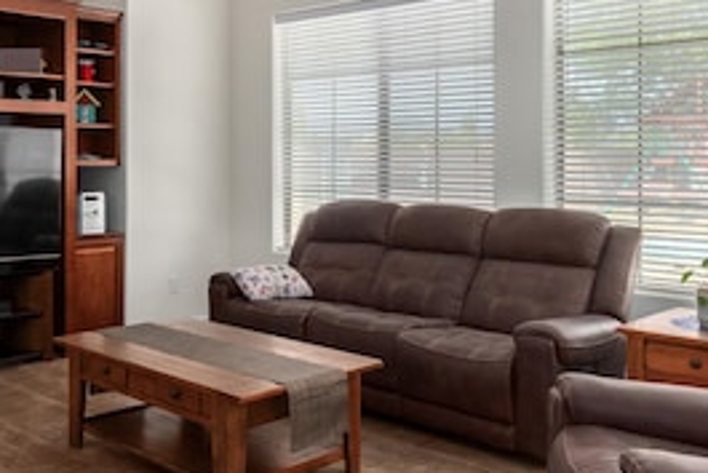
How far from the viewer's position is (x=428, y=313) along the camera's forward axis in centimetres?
456

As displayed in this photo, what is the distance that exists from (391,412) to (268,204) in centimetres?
246

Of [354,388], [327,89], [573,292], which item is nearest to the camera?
[354,388]

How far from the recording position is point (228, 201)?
254 inches

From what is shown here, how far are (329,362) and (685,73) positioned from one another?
95.3 inches

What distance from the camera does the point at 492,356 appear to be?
3791 millimetres

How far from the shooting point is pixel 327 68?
591 centimetres

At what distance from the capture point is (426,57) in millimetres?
5408

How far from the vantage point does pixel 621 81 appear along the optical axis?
4.67 meters

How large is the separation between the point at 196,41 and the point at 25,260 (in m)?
2.15

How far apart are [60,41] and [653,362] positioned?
388 centimetres

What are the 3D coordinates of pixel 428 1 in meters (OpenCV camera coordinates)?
(0.45, -1.50, 5.36)

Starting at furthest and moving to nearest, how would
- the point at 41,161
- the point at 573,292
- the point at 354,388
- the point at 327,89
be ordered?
1. the point at 327,89
2. the point at 41,161
3. the point at 573,292
4. the point at 354,388

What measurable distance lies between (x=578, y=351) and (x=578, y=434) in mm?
1015

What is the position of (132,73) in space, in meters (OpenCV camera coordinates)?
(-1.57, -1.15, 5.65)

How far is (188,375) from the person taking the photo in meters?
3.12

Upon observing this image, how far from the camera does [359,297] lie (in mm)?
4815

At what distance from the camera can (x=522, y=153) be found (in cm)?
496

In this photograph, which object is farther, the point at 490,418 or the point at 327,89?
the point at 327,89

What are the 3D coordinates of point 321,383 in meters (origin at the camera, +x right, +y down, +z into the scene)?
(-0.14, 0.55, 3.22)

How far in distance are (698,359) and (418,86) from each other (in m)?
2.55

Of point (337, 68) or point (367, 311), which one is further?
point (337, 68)

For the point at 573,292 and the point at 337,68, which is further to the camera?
the point at 337,68
